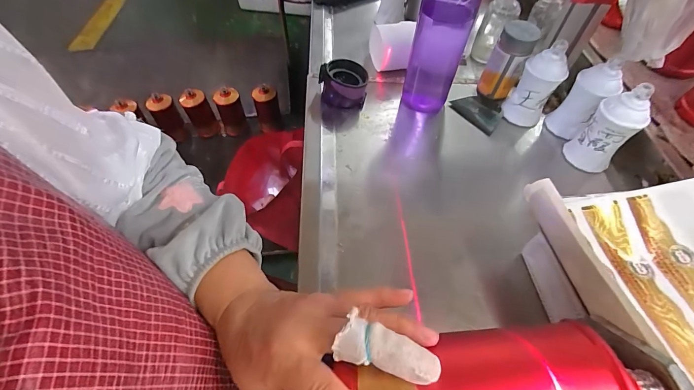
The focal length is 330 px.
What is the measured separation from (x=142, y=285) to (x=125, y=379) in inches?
2.25

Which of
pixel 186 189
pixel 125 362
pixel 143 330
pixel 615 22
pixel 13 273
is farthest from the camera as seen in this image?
pixel 615 22

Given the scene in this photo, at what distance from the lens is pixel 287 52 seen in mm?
1660

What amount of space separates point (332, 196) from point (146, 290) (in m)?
0.241

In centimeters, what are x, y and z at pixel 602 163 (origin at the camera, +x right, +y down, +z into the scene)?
(34.7, -4.3, 44.8)

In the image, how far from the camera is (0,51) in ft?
0.620

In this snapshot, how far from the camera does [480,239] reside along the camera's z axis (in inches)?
25.87

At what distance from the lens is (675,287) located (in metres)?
0.313

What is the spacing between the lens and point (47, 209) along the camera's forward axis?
18.3 cm

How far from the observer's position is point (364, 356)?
0.191m

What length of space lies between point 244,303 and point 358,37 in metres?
0.683

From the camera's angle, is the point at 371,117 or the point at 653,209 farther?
the point at 371,117

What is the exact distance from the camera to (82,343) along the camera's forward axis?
160 millimetres

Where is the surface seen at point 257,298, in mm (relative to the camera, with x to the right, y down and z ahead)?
(-69, 80, 255)

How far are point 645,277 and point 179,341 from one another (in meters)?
0.413

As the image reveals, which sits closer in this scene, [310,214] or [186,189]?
[186,189]

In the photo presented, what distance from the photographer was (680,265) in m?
0.325

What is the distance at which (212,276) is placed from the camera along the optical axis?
0.264 meters

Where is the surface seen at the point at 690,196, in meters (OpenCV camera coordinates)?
(0.368, 0.001, 0.353)

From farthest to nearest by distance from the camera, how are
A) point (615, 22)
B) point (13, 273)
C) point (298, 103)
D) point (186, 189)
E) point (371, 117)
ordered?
1. point (298, 103)
2. point (615, 22)
3. point (371, 117)
4. point (186, 189)
5. point (13, 273)

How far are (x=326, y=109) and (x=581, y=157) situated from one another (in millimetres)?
371

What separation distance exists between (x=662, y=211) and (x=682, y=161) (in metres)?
0.149

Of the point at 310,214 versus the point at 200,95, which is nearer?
the point at 310,214
